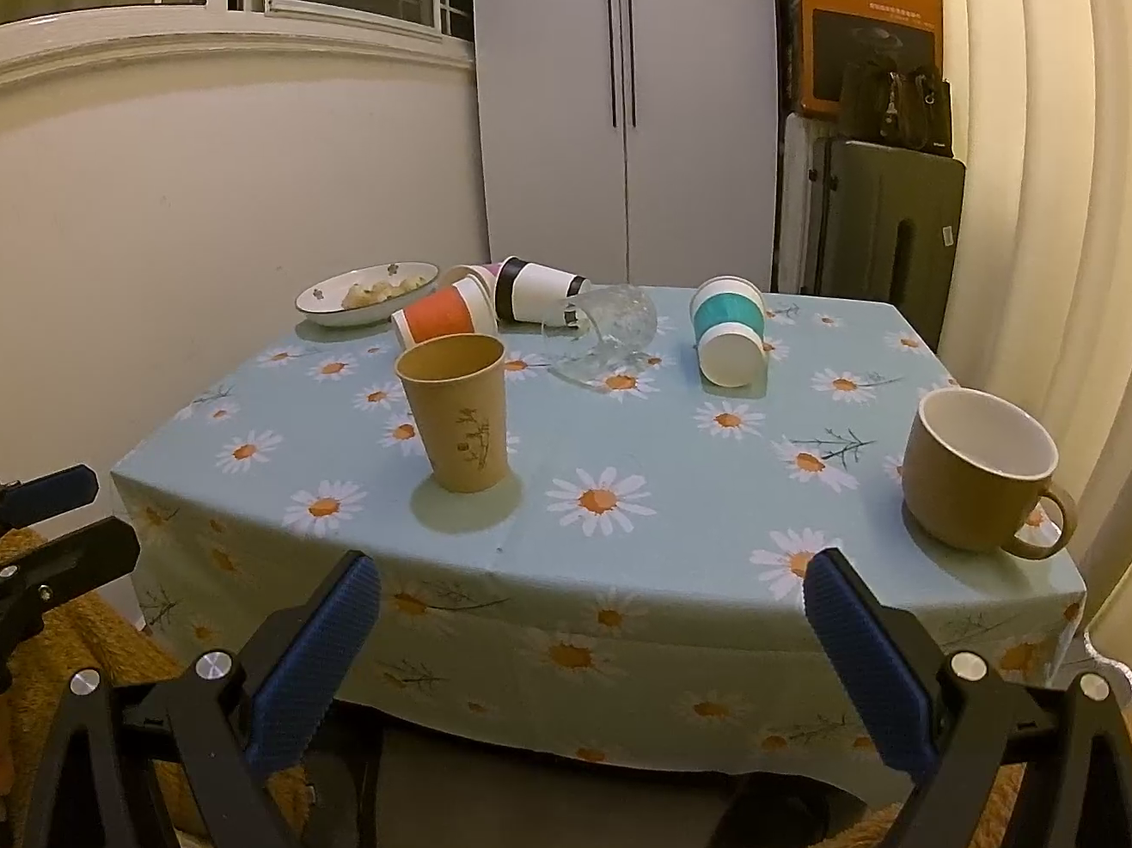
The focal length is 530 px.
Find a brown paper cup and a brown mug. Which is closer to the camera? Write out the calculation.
Brown paper cup: at (463, 440), depth ~ 31.7 cm
Brown mug: at (974, 502), depth ~ 23.2 cm
Comparison: 23.2 < 31.7
Answer: brown mug
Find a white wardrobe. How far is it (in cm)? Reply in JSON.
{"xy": [626, 21], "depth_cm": 137.6}
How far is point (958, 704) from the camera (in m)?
0.056
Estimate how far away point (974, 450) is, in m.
0.292
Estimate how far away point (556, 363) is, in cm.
50.5
